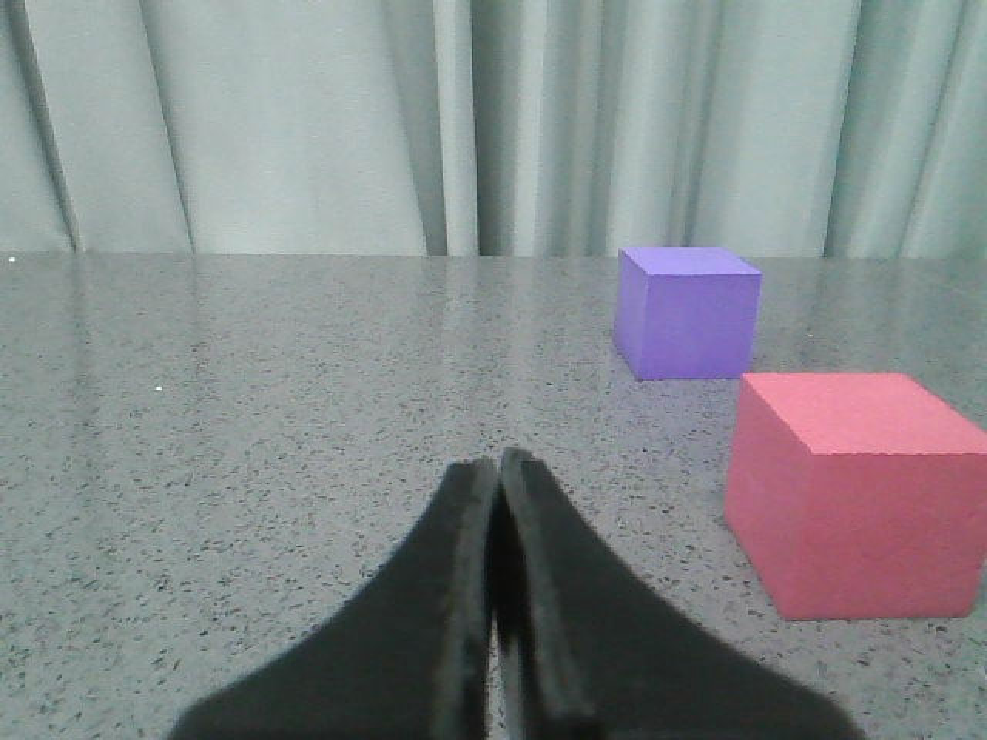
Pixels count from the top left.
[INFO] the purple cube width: 8 centimetres
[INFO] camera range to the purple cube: 39 centimetres
